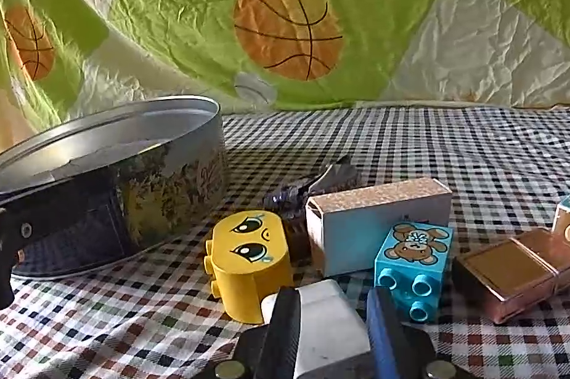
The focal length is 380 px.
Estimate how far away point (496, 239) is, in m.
0.230
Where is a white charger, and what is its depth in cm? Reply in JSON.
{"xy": [334, 363], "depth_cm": 13.0}
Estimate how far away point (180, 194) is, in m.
0.256
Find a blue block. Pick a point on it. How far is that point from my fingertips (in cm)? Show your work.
Where the fingertips would meet: at (333, 304), depth ≈ 12.9 cm
Blue block: at (410, 263), depth ≈ 16.4 cm
Ahead = object depth - fingertip depth = 16.4 - 12.9 = 3.5 cm
Right of the fingertips ≈ 3.4 cm
Down from the fingertips ≈ -0.8 cm
Distance = √(ahead² + right² + down²) = √(3.5² + 3.4² + (-0.8)²) = 4.9 cm
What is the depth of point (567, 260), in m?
0.173
